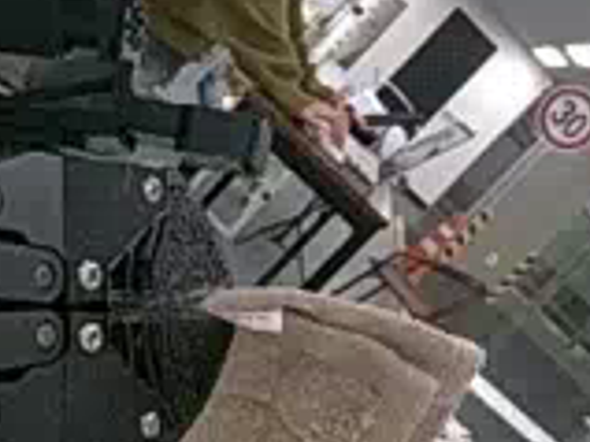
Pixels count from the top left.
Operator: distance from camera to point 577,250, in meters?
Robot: 7.231 m
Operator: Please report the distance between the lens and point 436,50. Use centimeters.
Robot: 787.8 cm
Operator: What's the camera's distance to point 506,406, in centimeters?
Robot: 571.0 cm
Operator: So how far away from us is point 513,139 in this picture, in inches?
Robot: 290.0 in
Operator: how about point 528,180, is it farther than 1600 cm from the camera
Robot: No
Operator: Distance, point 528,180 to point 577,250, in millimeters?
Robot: 806 mm
